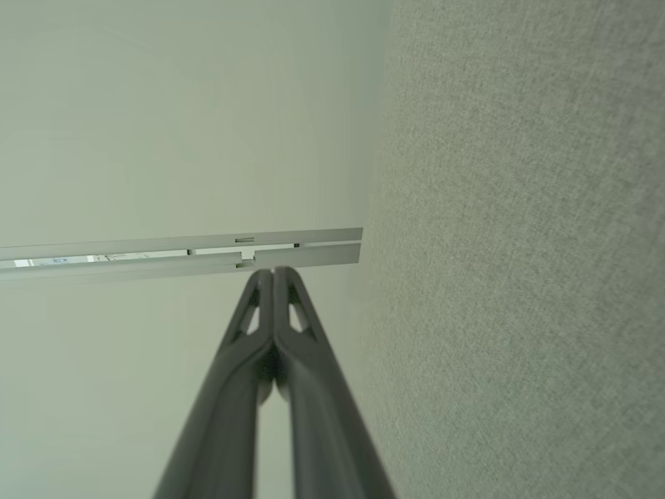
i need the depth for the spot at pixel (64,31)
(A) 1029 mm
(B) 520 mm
B
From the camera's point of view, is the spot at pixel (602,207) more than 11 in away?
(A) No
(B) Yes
A
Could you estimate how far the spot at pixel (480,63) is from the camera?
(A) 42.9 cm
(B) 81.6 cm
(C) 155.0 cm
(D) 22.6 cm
D
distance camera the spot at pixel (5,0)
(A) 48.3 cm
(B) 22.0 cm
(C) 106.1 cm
A
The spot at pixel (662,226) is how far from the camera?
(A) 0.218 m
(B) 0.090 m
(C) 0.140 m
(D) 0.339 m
C
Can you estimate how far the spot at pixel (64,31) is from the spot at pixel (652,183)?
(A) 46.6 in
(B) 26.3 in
B
